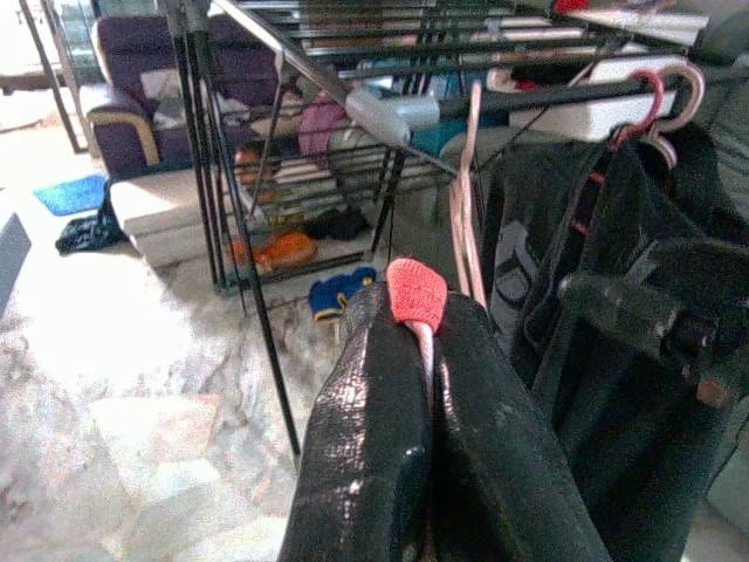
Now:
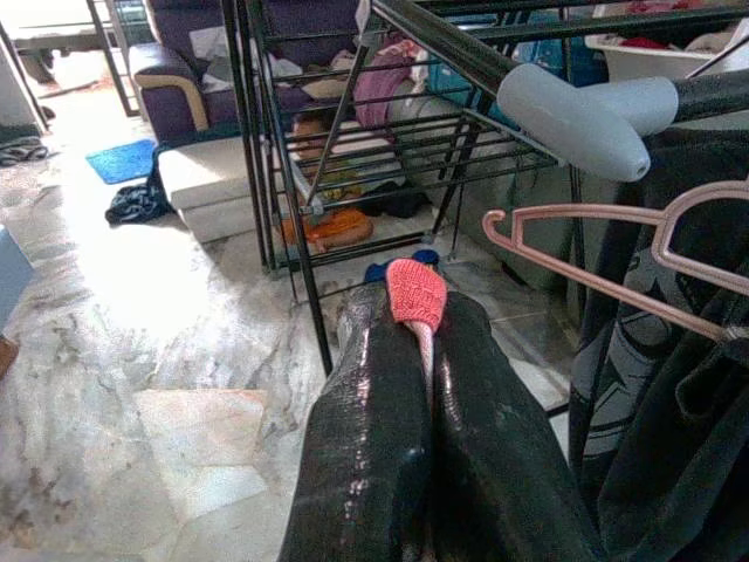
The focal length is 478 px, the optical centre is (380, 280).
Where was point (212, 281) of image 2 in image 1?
[165, 301]
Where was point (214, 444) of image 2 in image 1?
[169, 442]
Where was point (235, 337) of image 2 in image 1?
[188, 350]
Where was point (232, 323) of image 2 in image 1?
[185, 338]
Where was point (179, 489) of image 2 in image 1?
[135, 483]
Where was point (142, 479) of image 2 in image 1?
[98, 477]
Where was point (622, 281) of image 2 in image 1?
[493, 256]
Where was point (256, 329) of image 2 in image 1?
[208, 342]
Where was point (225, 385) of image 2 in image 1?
[179, 392]
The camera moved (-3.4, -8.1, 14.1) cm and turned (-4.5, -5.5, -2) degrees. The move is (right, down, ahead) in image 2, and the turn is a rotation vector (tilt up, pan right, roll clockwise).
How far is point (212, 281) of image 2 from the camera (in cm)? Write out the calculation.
Same point in image 1: (165, 301)
Lens distortion: small
Corrected for the turn = (165, 301) rotated by (4.5, 5.5, 2) degrees = (218, 257)
Disparity in y = 257 - 281 = -24 px
Pixels from centre = 257 - 280 = -23 px
Depth = (focal length * move down - pixels from centre * move ahead) / disparity = (478 * (-8.1) - (-23) * 14.1) / (-24) = (-3871.8 - (-324.3)) / (-24) = -3547.5 / (-24) = 147.8 cm
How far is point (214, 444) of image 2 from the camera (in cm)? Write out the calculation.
Same point in image 1: (169, 442)
Lens distortion: small
Corrected for the turn = (169, 442) rotated by (4.5, 5.5, 2) degrees = (221, 390)
Disparity in y = 390 - 444 = -54 px
Pixels from centre = 390 - 280 = 110 px
Depth = (focal length * move down - pixels from centre * move ahead) / disparity = (478 * (-8.1) - 110 * 14.1) / (-54) = (-3871.8 - 1551) / (-54) = -5422.8 / (-54) = 100.4 cm
